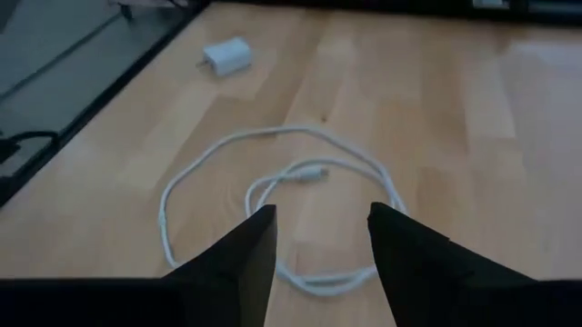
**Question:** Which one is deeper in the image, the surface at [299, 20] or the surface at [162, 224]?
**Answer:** surface at [299, 20]

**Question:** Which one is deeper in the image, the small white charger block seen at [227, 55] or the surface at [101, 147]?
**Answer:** small white charger block seen at [227, 55]

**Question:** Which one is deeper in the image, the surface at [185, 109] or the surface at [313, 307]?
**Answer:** surface at [185, 109]

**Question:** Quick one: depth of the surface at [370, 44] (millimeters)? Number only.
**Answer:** 367

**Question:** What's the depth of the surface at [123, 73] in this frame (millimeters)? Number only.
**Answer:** 349

